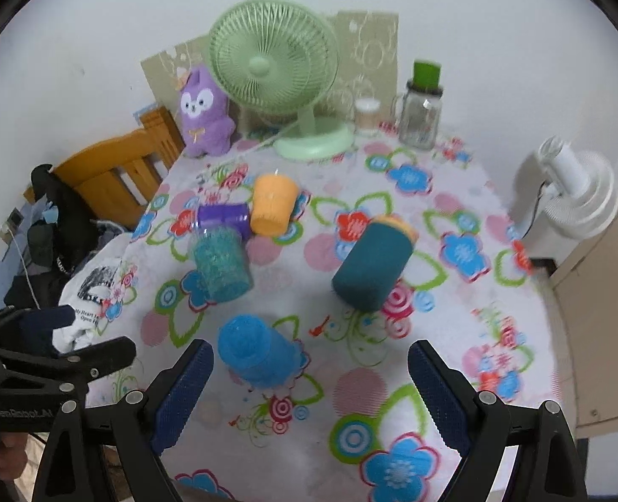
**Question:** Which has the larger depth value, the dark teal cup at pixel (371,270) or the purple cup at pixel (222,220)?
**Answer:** Depth comparison of the dark teal cup at pixel (371,270) and the purple cup at pixel (222,220): the farther is the purple cup.

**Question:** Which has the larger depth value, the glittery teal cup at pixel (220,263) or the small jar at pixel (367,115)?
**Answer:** Depth comparison of the glittery teal cup at pixel (220,263) and the small jar at pixel (367,115): the farther is the small jar.

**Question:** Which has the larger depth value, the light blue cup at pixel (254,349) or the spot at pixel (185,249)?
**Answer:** Depth comparison of the light blue cup at pixel (254,349) and the spot at pixel (185,249): the farther is the spot at pixel (185,249).

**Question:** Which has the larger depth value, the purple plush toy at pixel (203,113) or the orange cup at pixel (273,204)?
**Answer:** Depth comparison of the purple plush toy at pixel (203,113) and the orange cup at pixel (273,204): the farther is the purple plush toy.

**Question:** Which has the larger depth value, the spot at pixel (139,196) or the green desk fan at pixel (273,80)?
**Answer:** Depth comparison of the spot at pixel (139,196) and the green desk fan at pixel (273,80): the farther is the spot at pixel (139,196).

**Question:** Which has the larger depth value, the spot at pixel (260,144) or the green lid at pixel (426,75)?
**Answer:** Depth comparison of the spot at pixel (260,144) and the green lid at pixel (426,75): the farther is the spot at pixel (260,144).

